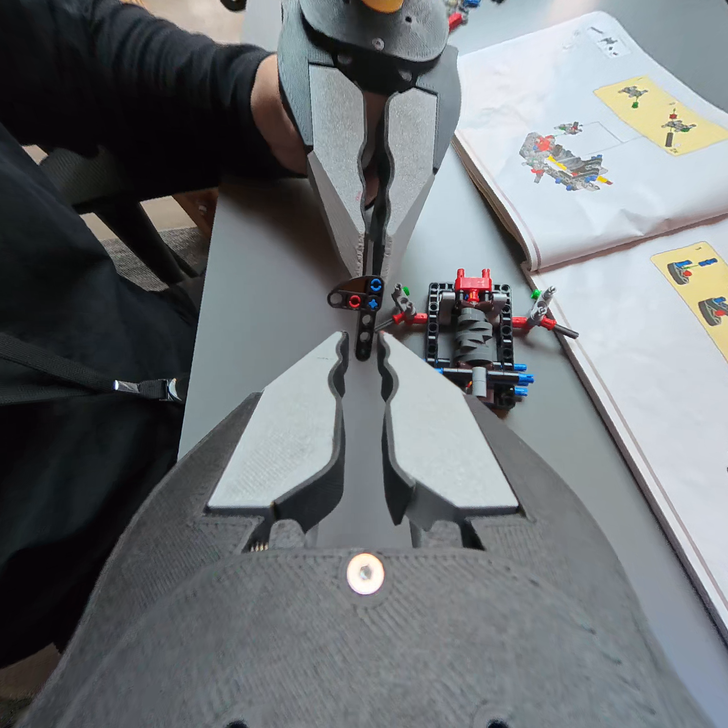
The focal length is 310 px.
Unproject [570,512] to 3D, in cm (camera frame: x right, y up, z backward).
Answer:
(4.3, -3.1, -6.3)

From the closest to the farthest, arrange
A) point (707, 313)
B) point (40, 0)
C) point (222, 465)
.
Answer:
1. point (222, 465)
2. point (707, 313)
3. point (40, 0)

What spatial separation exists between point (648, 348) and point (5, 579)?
1.336 ft

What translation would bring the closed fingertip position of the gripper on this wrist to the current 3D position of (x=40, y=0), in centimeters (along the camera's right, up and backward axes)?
(-23.9, 25.6, -7.4)

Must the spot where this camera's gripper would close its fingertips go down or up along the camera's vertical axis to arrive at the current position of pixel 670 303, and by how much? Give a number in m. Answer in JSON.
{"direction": "up", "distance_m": 0.026}

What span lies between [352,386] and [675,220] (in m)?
0.250

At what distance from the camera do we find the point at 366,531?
18.3cm

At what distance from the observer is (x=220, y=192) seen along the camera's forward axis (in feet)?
0.968

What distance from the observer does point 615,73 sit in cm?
27.7

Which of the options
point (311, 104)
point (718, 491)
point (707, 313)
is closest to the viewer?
point (311, 104)

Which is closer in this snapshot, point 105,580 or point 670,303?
point 105,580

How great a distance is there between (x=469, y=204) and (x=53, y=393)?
321 mm

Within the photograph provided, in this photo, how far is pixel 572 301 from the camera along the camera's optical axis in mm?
209

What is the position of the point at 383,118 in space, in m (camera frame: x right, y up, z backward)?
(0.009, 0.119, -0.148)

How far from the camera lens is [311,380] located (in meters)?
0.101

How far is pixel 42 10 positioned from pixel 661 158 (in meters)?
0.476

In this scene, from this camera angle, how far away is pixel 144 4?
1812 millimetres

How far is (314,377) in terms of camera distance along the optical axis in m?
0.102

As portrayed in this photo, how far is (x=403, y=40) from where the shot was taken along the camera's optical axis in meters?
0.147

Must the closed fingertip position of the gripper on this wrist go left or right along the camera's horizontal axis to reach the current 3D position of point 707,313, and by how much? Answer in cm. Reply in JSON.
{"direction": "right", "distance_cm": 21.9}

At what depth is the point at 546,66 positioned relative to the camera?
291 millimetres

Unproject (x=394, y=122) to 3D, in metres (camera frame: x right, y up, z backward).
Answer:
(0.015, 0.116, -0.146)

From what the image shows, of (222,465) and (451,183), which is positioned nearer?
(222,465)

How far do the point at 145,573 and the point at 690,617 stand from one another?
0.786 ft

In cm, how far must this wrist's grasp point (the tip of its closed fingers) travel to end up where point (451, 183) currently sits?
19.4

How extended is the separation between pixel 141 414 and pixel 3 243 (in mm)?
131

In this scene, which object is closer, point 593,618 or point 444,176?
point 593,618
